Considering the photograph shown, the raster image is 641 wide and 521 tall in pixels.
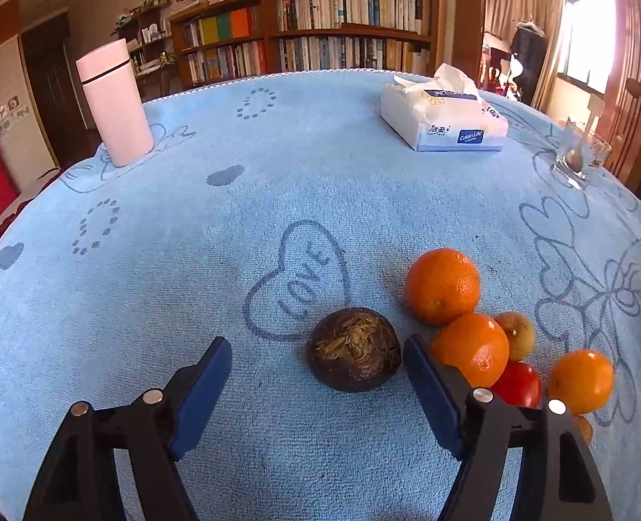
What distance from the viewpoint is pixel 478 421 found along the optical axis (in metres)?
0.060

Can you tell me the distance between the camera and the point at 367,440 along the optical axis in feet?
0.334

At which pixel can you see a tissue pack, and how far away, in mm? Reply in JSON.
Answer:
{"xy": [445, 117], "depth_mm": 221}

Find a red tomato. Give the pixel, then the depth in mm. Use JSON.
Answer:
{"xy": [518, 383], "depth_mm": 93}

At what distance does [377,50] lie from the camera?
0.943 metres

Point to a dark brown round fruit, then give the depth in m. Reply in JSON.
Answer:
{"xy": [354, 349], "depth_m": 0.107}

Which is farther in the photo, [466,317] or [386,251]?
[386,251]

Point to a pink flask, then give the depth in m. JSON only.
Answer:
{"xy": [115, 103], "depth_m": 0.212}

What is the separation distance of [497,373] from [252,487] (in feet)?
0.374

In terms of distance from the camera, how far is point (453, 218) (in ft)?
0.604

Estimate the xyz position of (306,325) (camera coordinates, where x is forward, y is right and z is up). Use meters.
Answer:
(0.139, -0.007, -0.033)

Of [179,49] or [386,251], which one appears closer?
[386,251]

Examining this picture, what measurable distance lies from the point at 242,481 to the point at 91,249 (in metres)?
0.195

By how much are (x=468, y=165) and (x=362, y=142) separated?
0.105m

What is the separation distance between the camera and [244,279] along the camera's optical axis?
156 millimetres

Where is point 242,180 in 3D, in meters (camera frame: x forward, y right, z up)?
(0.214, -0.062, 0.065)

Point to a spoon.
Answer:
(576, 158)

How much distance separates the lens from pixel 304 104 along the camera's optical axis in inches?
12.24

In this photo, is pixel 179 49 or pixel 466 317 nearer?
pixel 466 317

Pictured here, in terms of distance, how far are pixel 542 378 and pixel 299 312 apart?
0.470ft

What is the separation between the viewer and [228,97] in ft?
1.087

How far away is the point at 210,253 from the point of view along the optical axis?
0.168 metres
